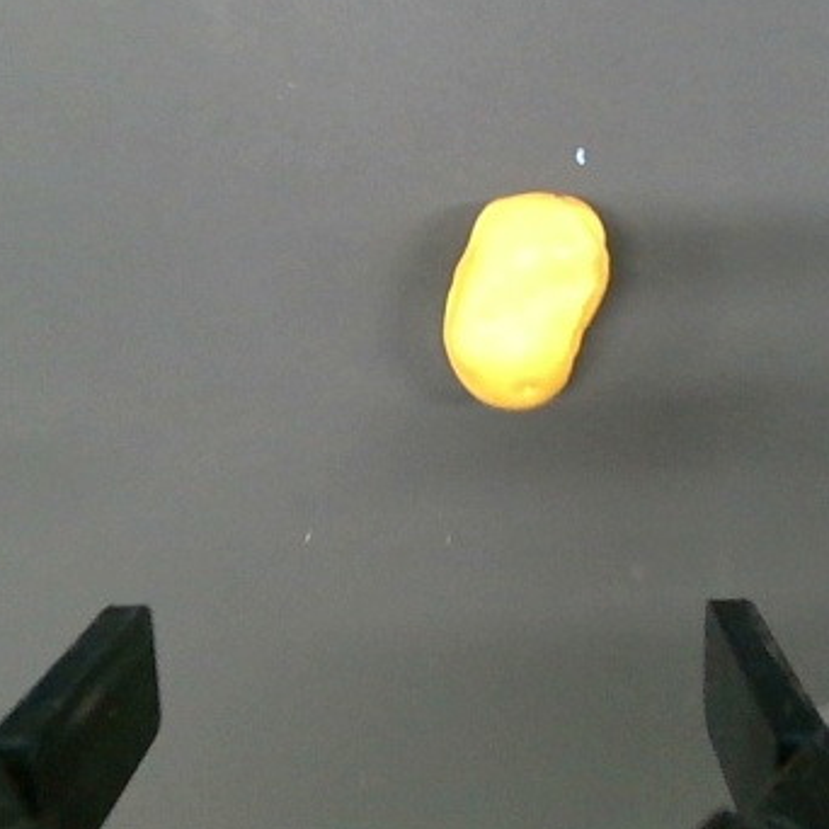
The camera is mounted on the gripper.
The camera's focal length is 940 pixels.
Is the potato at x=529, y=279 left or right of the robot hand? right
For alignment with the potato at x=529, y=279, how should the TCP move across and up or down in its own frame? right: 1.0 in, up: 2.2 in
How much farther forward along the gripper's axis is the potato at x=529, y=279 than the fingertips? 8.1 in
